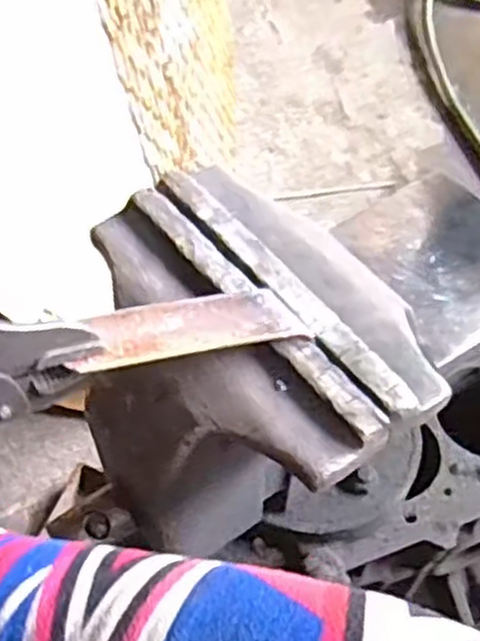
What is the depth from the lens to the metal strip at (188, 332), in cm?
37.3
